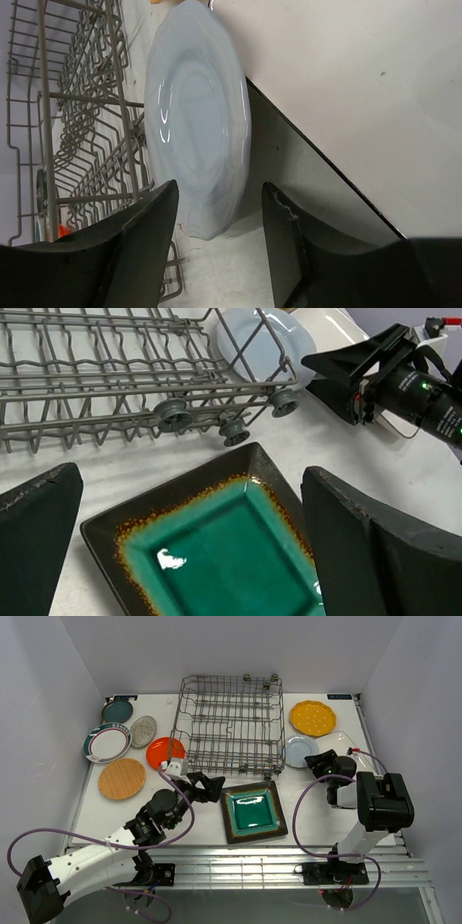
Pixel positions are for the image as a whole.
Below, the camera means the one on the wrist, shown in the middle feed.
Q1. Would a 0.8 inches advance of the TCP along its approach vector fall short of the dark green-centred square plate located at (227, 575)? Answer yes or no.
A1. Yes

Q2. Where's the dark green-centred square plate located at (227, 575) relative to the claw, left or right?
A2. Right

